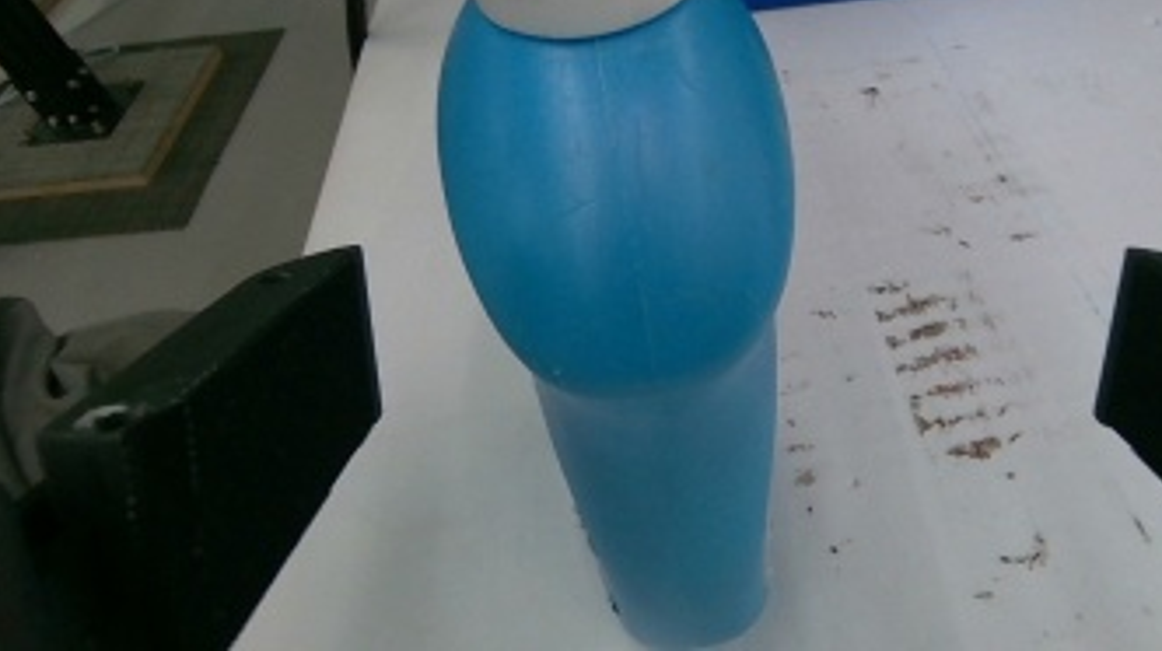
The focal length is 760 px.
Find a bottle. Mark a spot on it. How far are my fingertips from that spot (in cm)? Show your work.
Where the fingertips would meet: pixel (724, 274), depth ≈ 11.2 cm
Bottle: pixel (617, 162), depth ≈ 9.5 cm
Forward = object depth − fingertip depth = 9.5 − 11.2 = -1.7 cm
Right of the fingertips ≈ -1.5 cm
Down from the fingertips ≈ -1.5 cm
Total distance = √(forward² + right² + down²) = √((-1.7)² + (-1.5)² + (-1.5)²) = 2.7 cm
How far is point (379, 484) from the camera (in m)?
0.245
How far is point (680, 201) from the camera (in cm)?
9.6
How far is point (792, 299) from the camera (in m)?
0.283
